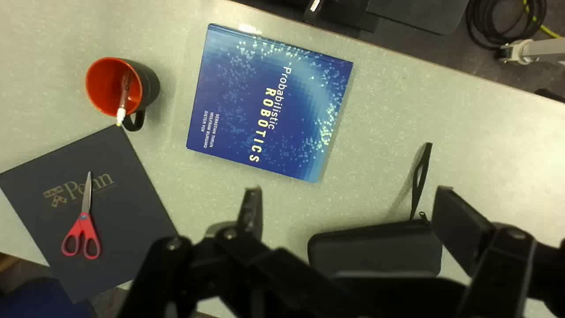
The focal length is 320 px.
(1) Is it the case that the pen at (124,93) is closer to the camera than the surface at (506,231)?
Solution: No.
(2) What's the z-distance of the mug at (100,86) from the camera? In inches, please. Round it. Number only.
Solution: 20
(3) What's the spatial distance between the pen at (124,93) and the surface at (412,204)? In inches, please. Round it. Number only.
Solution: 21
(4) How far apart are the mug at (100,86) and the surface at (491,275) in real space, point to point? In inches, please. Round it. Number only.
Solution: 23
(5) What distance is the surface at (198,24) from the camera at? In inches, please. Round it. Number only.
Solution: 21
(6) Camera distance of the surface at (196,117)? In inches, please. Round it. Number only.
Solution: 21
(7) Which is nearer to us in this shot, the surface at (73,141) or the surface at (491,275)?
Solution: surface at (491,275)
